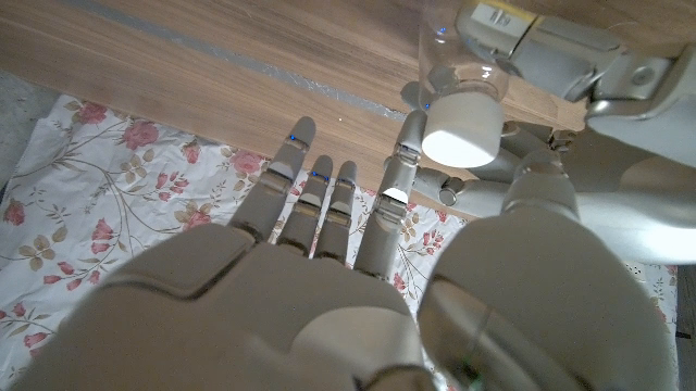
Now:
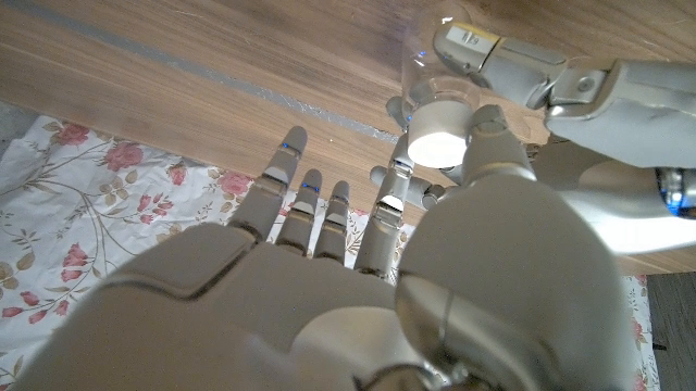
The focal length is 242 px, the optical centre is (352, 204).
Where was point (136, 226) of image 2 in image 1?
[155, 203]
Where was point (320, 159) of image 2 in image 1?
[328, 138]
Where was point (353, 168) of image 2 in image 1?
[362, 148]
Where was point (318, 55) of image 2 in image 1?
[323, 28]
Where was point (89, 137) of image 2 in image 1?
[107, 116]
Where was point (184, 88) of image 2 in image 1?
[190, 66]
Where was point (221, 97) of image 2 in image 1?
[227, 74]
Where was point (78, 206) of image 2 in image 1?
[102, 184]
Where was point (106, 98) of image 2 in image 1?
[117, 77]
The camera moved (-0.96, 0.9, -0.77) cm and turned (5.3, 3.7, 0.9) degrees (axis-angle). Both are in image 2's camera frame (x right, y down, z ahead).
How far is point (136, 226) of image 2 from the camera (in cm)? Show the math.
Match in image 1: (155, 203)
Lens distortion: small
Without the rotation = (155, 203) rotated by (-5.3, -3.7, -0.9) degrees = (127, 229)
Parallax in x = 127 - 136 = -9 px, too small to triangulate
Estimated depth: about 44.6 cm
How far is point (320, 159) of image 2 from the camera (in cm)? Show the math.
Match in image 1: (328, 138)
Lens distortion: small
Without the rotation = (328, 138) rotated by (-5.3, -3.7, -0.9) degrees = (312, 162)
Parallax in x = 312 - 320 = -8 px, too small to triangulate
Estimated depth: about 41.2 cm
